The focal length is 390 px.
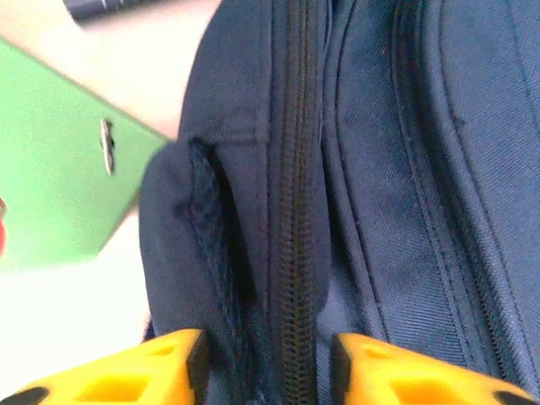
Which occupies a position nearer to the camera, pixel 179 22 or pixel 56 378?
pixel 56 378

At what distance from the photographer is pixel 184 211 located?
101mm

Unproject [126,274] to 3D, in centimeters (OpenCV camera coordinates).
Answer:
(-5.2, 2.6, 13.9)

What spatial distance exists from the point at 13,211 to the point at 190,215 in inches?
2.44

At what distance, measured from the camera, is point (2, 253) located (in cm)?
12.1

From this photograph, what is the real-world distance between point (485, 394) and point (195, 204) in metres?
0.073

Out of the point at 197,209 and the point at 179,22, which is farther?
the point at 179,22

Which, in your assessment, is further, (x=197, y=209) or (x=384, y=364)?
(x=197, y=209)

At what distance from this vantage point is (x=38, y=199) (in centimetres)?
12.0

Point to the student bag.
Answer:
(372, 166)

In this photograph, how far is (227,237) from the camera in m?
0.101

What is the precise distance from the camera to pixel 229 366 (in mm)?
97

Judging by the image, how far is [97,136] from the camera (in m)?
0.121

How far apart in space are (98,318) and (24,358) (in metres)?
0.029

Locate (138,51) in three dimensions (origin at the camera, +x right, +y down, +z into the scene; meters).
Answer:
(-0.046, -0.052, 0.134)

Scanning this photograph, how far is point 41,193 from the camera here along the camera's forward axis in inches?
4.71

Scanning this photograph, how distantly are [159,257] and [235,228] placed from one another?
2.3cm

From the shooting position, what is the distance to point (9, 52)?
0.115 metres

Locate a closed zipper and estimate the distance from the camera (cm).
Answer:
[299,265], 8.8 cm
